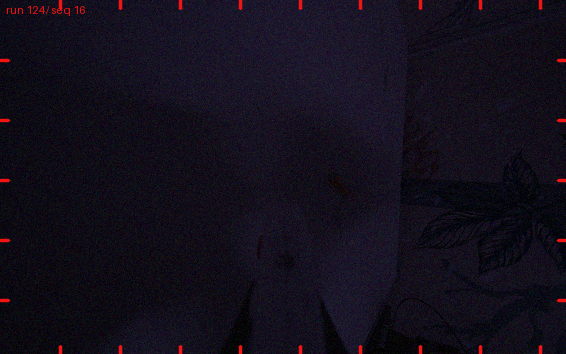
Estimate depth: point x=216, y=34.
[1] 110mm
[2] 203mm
1
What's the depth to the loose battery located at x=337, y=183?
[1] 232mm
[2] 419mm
1
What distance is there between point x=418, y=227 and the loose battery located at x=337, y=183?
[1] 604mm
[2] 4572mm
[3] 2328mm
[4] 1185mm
1
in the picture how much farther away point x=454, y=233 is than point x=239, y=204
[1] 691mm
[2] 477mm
2
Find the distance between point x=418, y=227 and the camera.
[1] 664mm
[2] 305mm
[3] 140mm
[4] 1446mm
1
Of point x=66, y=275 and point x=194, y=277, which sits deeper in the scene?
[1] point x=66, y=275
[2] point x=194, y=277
2
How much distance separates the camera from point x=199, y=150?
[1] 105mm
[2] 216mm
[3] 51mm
1
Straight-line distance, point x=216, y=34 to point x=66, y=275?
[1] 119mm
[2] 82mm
1
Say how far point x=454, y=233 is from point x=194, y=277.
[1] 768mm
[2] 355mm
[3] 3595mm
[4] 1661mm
1
